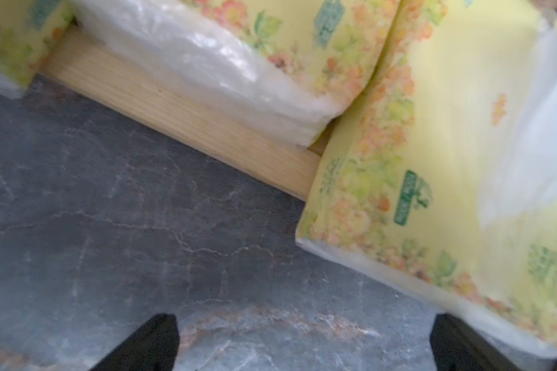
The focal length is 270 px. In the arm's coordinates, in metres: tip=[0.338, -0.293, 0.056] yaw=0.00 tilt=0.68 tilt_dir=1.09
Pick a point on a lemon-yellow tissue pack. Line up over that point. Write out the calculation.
Lemon-yellow tissue pack: at (453, 137)
Where the gripper would land: (270, 295)
Offset right in the image ~ 0.044 m
Offset up in the image ~ 0.061 m
Image right, in the arm's axes = (cos(yaw), sin(yaw)) = (cos(0.00), sin(0.00)) = (1.000, 0.000)
Image up, in the arm's axes = (-sin(yaw), cos(yaw)) = (0.000, 1.000)
Move = offset right * image right + offset up * image up = 0.044 * (1.000, 0.000) + 0.061 * (0.000, 1.000) = (0.044, 0.061) m
New position = tip + move = (0.338, -0.293) + (0.044, 0.061) = (0.382, -0.232) m
Length of the move = sqrt(0.044**2 + 0.061**2) = 0.075 m
Lined up already (within 0.02 m)? 0.075 >= 0.02, so no
